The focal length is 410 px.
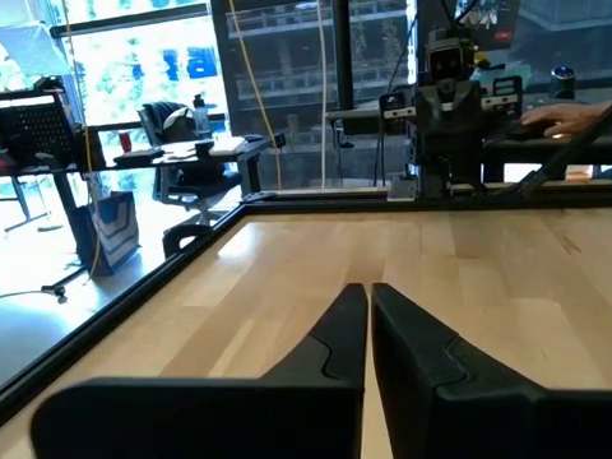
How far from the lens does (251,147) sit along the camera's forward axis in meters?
2.118

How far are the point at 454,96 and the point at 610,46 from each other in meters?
3.011

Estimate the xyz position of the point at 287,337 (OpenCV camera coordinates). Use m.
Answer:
(-0.018, 0.107, 0.409)

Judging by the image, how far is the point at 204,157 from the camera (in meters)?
1.994

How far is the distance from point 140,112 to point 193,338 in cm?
283.9

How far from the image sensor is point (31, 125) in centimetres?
212.4

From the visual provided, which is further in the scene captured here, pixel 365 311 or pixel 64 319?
pixel 64 319

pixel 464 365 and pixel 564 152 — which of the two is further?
pixel 564 152

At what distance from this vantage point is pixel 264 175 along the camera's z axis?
2.769 metres

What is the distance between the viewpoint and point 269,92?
3.301m

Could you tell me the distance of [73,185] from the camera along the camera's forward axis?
104.41 inches

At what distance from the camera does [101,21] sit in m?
3.345

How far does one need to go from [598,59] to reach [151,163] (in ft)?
9.609

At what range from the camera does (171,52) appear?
334.8 centimetres

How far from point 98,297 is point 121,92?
74.53 inches

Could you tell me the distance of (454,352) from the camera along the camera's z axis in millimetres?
67

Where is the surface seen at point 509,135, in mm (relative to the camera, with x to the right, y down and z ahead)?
(468, -215, 932)

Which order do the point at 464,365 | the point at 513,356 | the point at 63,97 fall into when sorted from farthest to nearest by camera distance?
the point at 63,97, the point at 513,356, the point at 464,365

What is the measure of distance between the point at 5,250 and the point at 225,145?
2.372m

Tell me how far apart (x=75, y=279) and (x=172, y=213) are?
0.820 m

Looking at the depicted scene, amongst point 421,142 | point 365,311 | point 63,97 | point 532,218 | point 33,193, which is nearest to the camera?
point 365,311

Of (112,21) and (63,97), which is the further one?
(112,21)

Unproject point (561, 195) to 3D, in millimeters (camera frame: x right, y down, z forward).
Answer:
(425, -56, 669)
